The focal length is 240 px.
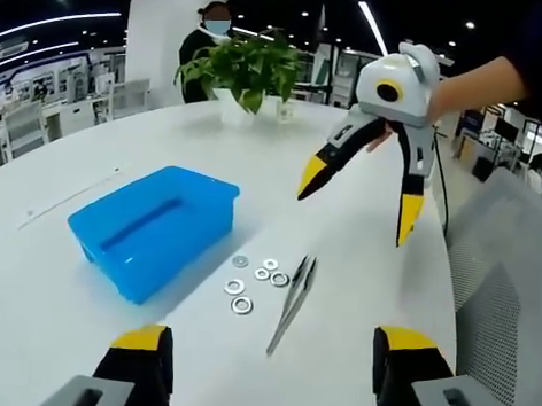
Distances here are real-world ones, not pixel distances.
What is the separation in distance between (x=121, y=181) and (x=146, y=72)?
10.276 ft

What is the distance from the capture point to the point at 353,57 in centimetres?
486.2

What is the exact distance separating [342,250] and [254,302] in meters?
0.128

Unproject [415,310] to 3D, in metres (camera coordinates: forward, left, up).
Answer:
(0.199, -0.149, -0.107)

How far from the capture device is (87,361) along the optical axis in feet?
0.381

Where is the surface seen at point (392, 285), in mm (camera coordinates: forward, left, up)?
(230, -132, -87)

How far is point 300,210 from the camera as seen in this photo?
0.344 m

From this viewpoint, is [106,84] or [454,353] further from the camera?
[106,84]

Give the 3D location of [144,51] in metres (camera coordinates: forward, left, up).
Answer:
(2.468, 1.693, 2.090)

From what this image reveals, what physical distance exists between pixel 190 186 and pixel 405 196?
0.256m

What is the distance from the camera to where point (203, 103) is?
1233 mm

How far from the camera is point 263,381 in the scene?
5.38 inches

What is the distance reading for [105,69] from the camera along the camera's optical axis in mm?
4038

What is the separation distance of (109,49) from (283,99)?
5.908m

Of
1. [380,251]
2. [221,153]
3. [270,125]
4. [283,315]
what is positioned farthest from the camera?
[270,125]

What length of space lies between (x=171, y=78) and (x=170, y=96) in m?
0.255

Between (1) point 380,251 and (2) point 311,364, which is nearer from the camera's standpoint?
(2) point 311,364

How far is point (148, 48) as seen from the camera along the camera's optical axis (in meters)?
2.424

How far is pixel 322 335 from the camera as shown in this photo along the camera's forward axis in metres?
0.175

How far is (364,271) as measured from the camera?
0.247 meters

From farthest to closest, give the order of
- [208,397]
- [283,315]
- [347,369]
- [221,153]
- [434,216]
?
1. [221,153]
2. [434,216]
3. [283,315]
4. [347,369]
5. [208,397]

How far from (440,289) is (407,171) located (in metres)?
0.150

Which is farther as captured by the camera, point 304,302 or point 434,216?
point 434,216
